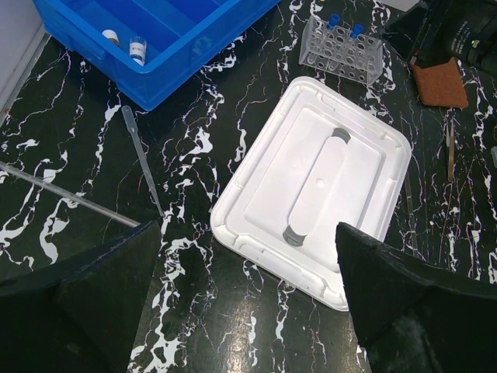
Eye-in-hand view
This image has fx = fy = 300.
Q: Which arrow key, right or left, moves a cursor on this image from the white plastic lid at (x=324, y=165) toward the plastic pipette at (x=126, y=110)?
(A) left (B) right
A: A
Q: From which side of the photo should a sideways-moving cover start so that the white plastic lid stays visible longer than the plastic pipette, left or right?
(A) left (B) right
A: A
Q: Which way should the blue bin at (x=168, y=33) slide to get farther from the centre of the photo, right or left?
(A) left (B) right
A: A
